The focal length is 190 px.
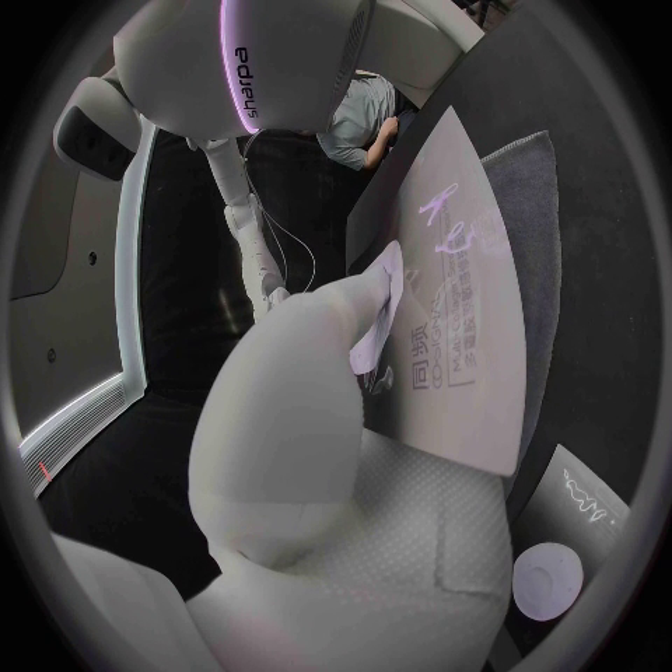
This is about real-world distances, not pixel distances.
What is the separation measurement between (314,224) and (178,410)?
5.114 feet

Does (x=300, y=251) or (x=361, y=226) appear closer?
(x=361, y=226)

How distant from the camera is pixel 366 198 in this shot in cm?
52.0

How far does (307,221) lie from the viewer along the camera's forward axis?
1.28m

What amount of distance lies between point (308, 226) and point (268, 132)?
678 millimetres

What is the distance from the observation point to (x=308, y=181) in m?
1.21

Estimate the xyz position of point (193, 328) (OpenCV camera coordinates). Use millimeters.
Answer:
(-1129, -57, 1217)

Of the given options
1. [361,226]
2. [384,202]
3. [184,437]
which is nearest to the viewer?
[384,202]

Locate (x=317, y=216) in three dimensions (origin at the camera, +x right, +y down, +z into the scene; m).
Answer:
(-0.165, -0.716, 1.286)

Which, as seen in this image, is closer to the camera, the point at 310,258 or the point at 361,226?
the point at 361,226

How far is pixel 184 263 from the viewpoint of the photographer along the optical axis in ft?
3.54

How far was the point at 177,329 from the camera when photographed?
1.17 m

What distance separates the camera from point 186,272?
3.611ft

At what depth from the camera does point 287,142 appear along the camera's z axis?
1.09 m

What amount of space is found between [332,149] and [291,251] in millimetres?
623

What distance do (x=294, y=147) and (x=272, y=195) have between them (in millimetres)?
351

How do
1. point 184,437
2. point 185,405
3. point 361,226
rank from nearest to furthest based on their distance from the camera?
point 361,226 < point 184,437 < point 185,405

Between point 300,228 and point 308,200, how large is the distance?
0.18m

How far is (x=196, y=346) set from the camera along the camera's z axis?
125.6 cm

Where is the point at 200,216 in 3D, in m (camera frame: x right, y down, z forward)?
(-0.985, -0.691, 1.032)

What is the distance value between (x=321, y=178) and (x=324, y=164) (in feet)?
0.34

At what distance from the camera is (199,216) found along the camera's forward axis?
102.9cm
